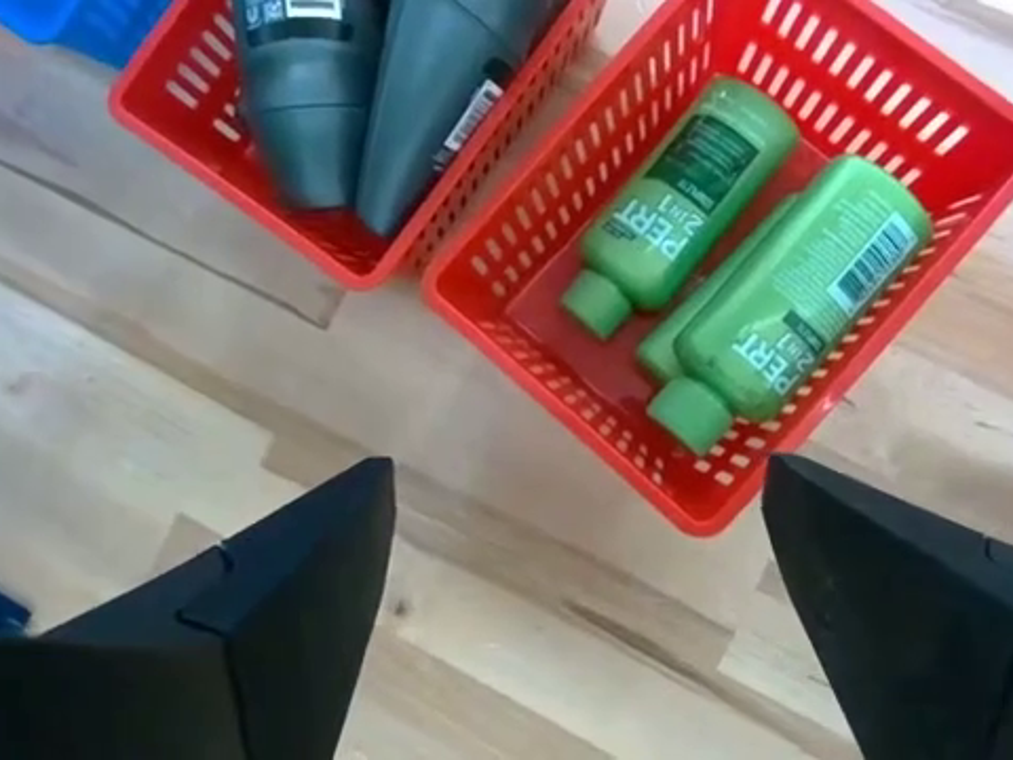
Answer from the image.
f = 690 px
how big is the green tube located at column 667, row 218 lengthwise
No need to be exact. 4 inches
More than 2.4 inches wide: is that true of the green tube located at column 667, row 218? no
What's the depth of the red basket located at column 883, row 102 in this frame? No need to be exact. 9 inches
